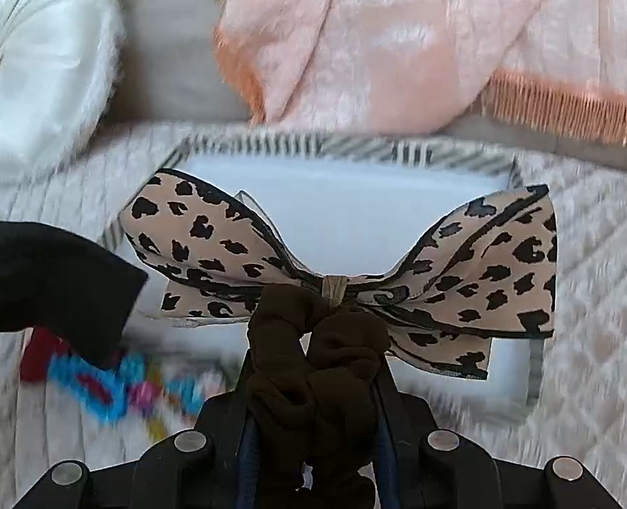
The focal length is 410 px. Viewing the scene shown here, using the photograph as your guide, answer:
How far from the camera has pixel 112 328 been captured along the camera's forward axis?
0.618ft

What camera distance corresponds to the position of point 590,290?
0.264 meters

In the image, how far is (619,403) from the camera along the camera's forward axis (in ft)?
0.655

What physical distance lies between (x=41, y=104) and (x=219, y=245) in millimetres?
481

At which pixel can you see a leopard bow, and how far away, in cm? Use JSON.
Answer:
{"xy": [478, 265], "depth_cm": 11.6}

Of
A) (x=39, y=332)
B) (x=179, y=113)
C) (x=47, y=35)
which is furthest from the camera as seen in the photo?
(x=179, y=113)

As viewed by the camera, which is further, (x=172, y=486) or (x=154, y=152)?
(x=154, y=152)

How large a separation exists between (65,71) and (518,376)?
56.8 cm

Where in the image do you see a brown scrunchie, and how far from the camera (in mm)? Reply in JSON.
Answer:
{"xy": [311, 372], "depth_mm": 99}

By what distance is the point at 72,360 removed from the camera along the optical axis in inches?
9.79

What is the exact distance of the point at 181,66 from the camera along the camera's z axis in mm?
524

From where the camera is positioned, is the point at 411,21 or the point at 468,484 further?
the point at 411,21

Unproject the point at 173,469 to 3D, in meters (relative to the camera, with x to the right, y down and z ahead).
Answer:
(-0.026, 0.040, 0.066)

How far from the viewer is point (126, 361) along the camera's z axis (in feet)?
0.821

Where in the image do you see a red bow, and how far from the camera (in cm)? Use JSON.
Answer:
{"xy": [40, 352], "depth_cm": 25.7}

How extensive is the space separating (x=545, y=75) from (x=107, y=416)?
1.515ft

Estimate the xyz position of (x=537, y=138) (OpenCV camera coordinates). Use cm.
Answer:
(24.0, -12.5, 38.3)

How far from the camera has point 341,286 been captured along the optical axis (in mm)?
125

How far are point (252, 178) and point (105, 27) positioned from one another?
1.009 ft

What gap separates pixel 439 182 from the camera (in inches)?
14.28
